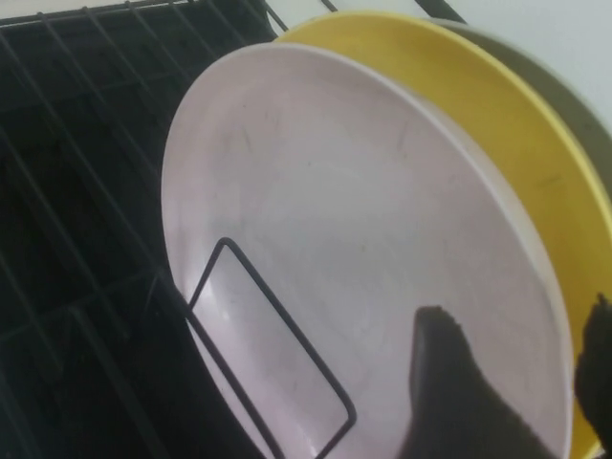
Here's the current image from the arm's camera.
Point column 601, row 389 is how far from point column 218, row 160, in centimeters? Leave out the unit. 15.7
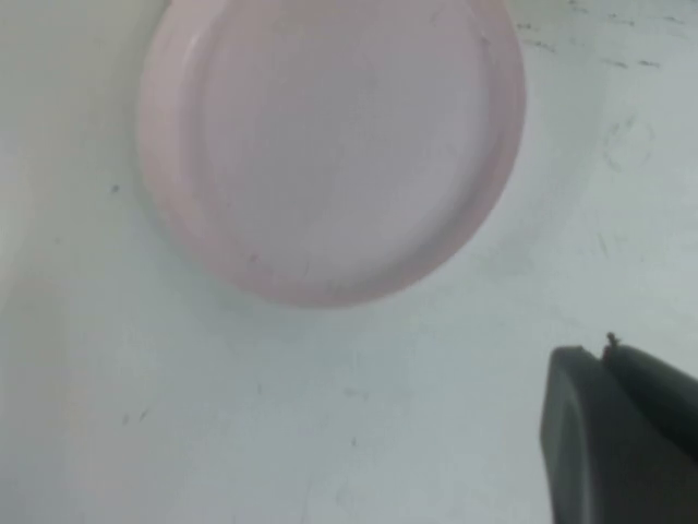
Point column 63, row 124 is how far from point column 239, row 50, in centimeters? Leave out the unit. 11.6
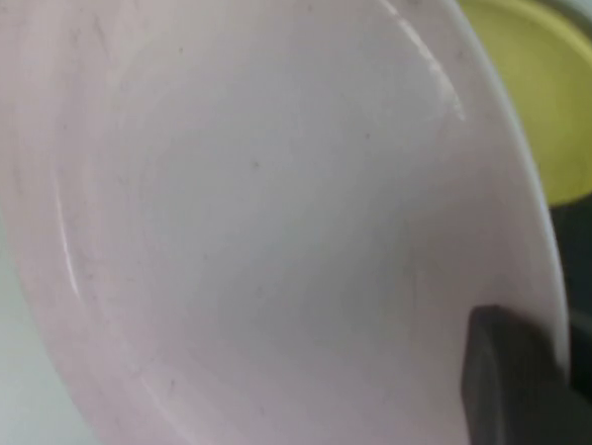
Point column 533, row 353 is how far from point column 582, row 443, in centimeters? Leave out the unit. 2.5
